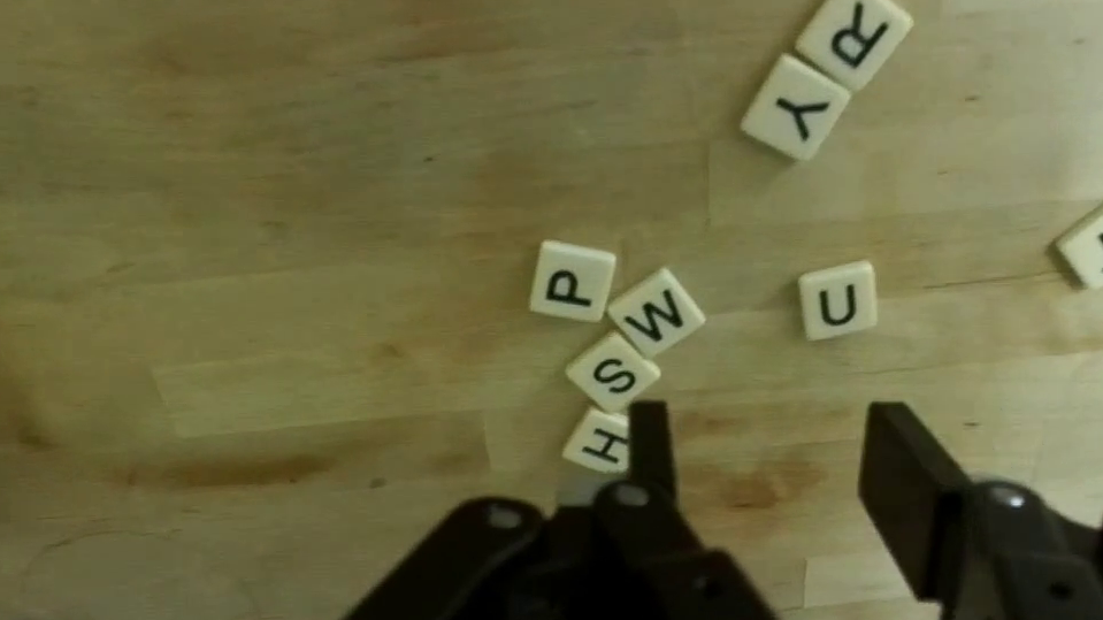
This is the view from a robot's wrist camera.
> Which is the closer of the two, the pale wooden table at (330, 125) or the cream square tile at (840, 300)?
the pale wooden table
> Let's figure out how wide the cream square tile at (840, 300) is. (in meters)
around 0.019 m
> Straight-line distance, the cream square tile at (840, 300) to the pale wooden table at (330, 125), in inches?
around 5.1 in
